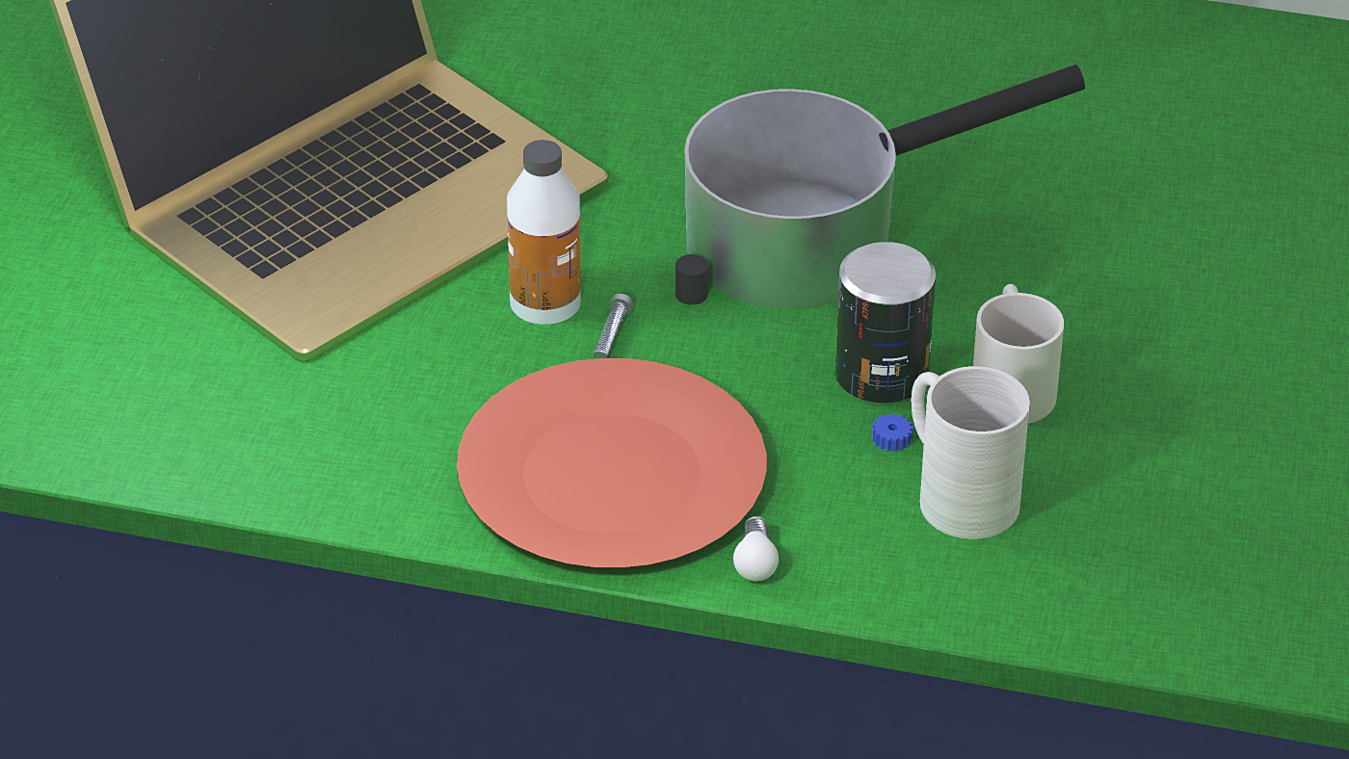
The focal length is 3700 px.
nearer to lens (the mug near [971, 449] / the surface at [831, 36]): mug near [971, 449]
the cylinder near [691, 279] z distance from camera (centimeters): 297
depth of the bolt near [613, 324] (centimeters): 294
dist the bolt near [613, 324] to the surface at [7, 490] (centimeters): 49
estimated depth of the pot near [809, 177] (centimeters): 309
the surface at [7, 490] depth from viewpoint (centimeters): 282
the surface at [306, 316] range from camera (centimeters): 295
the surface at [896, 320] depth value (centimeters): 283
